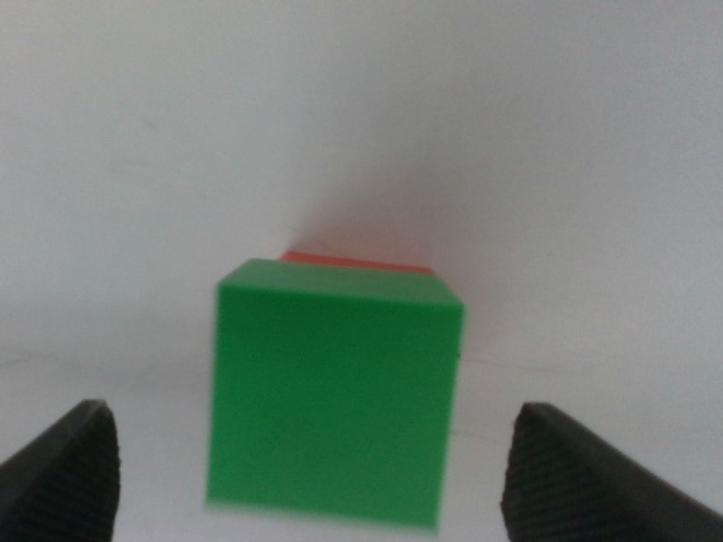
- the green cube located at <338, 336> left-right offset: right: 0.7 centimetres
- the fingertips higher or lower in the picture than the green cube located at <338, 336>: lower
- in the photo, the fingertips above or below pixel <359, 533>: above
